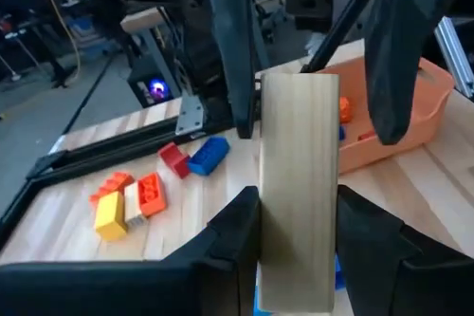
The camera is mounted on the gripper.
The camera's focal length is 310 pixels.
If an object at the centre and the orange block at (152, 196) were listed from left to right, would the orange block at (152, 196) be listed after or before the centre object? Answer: Before.
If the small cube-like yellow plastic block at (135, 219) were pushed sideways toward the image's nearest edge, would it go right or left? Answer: Left.
